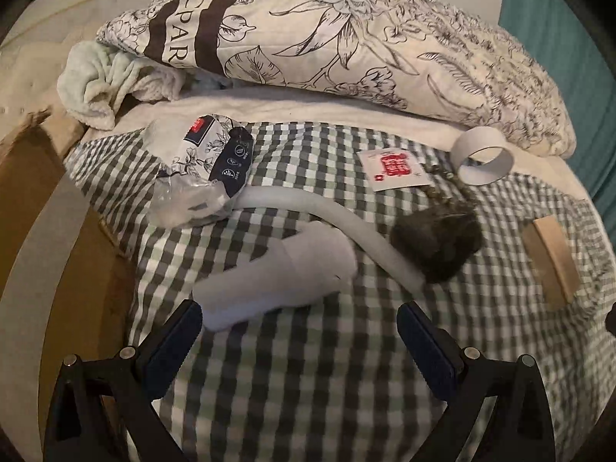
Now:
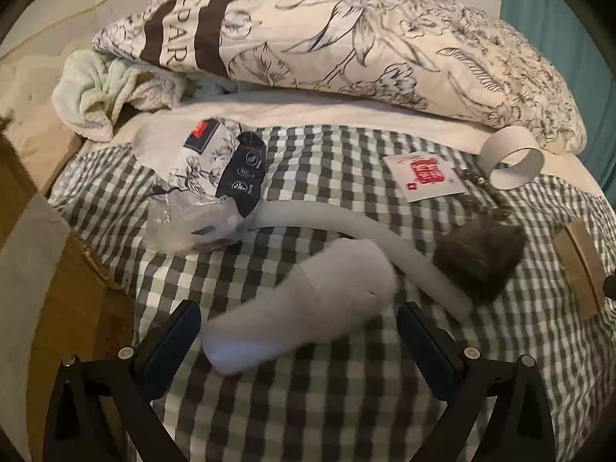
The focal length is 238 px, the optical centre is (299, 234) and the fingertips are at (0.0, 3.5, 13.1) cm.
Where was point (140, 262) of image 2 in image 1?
[142, 235]
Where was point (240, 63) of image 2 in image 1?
[235, 63]
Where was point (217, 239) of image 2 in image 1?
[208, 215]
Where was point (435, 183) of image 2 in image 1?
[401, 176]
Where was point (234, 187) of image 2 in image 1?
[224, 173]
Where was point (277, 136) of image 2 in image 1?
[265, 131]
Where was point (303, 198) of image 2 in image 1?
[282, 184]
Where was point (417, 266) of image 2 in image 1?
[376, 245]
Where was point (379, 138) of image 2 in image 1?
[356, 135]
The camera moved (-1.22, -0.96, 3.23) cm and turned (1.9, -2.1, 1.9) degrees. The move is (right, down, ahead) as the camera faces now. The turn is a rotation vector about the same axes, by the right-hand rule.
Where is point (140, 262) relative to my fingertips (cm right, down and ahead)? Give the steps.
Same point in image 1: (142, 235)
Lens distortion: too large to triangulate
Depth by eye ≈ 14.6 cm
Right of the camera ≈ -11.8 cm
Down from the camera ≈ 2.1 cm
From the fingertips = (right, down, depth) - fingertips = (-11.8, 2.1, 14.6) - (0.0, 3.5, 13.1) = (-11.8, -1.4, 1.5) cm
Would closing now pinch that exact spot? no
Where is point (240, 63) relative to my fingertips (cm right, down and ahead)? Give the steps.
Same point in image 1: (235, 63)
Lens distortion: too large to triangulate
Depth by eye ≈ 22.6 cm
Right of the camera ≈ -7.1 cm
Down from the camera ≈ -20.7 cm
From the fingertips = (right, down, depth) - fingertips = (-7.1, -20.7, 22.6) - (0.0, 3.5, 13.1) = (-7.1, -24.2, 9.5) cm
Would closing now pinch that exact spot? no
